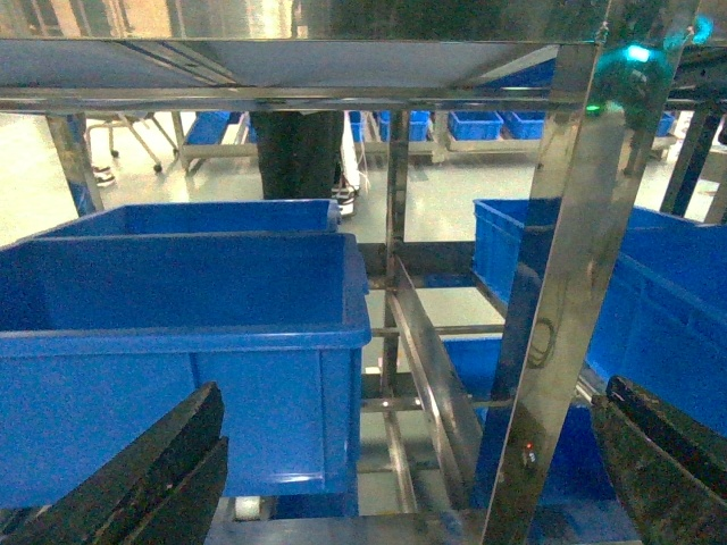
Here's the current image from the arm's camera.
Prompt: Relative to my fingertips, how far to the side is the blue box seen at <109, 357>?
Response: The horizontal offset in the image from the tool tip to the blue box seen at <109, 357> is 0.210 metres to the left.

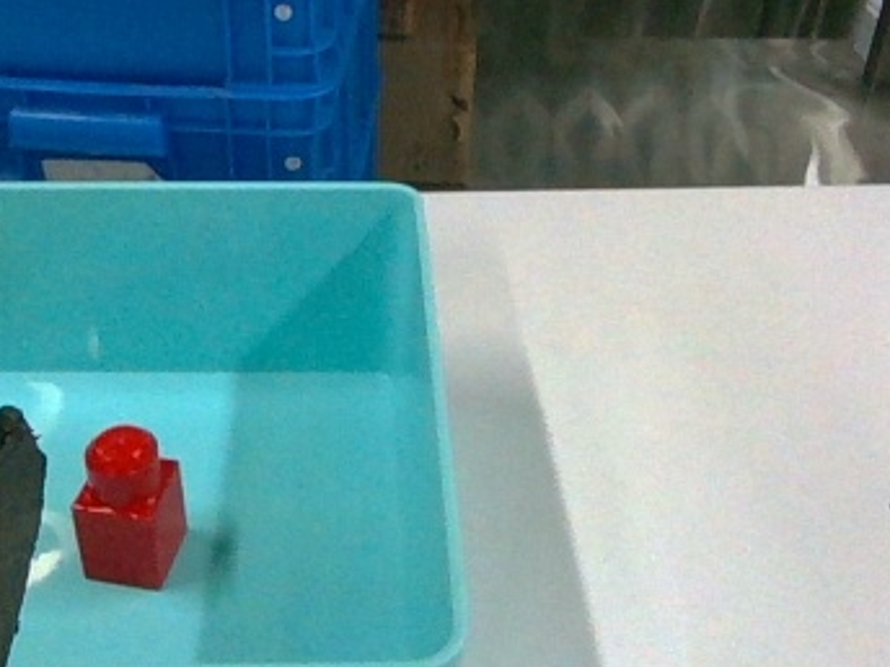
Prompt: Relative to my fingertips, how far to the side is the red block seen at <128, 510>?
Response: The horizontal offset in the image from the tool tip to the red block seen at <128, 510> is 0.096 metres to the left.

